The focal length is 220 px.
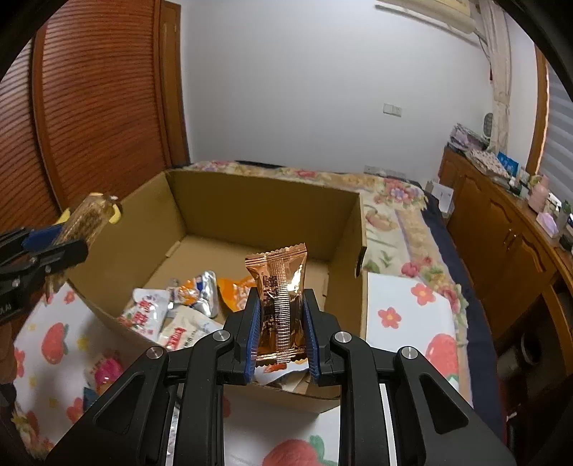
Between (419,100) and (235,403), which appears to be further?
(419,100)

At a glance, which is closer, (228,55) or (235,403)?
(235,403)

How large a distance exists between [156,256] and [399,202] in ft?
3.673

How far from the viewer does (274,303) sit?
112 mm

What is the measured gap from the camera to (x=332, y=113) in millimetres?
1634

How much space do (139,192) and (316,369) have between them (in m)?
0.319

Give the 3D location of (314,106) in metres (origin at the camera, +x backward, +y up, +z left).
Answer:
(-1.626, 1.116, -0.295)

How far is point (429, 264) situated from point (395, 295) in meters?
0.561

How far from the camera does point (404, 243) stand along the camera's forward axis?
785mm

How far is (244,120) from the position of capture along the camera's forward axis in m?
1.826

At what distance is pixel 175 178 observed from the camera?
0.323 meters

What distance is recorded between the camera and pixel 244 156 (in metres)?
2.065

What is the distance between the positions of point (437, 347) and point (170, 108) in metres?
2.223

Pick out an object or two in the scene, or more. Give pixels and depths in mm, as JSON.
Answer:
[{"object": "copper foil packet", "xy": [281, 287], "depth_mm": 117}]

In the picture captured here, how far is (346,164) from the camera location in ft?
6.246

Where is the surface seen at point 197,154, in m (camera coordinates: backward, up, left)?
(-2.137, 0.894, 0.890)

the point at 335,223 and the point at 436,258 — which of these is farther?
the point at 436,258

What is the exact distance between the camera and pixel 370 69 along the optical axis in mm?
1298
